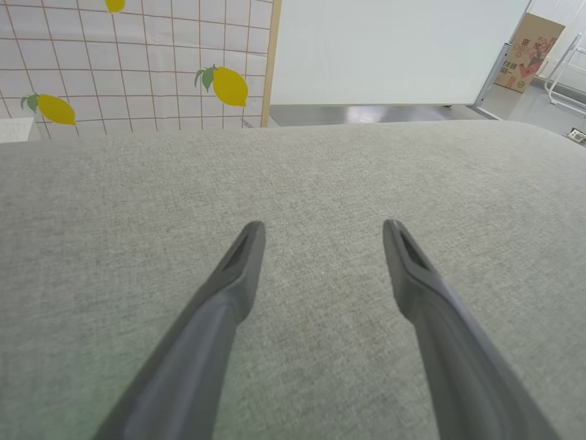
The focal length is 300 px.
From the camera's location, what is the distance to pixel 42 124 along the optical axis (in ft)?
1.812

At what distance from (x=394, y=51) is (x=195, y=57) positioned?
27.07 inches

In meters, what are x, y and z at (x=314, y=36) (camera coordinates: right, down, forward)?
(0.056, -0.510, 0.812)

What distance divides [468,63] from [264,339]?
141.1 centimetres

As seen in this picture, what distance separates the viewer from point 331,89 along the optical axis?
3.122 ft

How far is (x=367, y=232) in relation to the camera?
16.2cm

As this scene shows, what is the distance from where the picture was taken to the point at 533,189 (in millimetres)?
246

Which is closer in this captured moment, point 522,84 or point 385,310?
point 385,310

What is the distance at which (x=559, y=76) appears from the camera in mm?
2075

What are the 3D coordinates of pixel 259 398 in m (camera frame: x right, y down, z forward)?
(-0.011, 0.055, 0.094)

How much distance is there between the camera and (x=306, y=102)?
949 millimetres

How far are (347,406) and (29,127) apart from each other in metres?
0.667

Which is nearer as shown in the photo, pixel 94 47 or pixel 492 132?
pixel 492 132

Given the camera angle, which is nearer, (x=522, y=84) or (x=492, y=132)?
(x=492, y=132)

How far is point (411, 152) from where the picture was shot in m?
0.261

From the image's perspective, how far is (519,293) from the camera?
0.483 ft

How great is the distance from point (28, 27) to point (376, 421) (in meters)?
0.667

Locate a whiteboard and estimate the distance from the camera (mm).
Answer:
[386,48], 935 mm

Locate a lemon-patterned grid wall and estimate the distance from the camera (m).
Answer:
[106, 66], 0.533 m
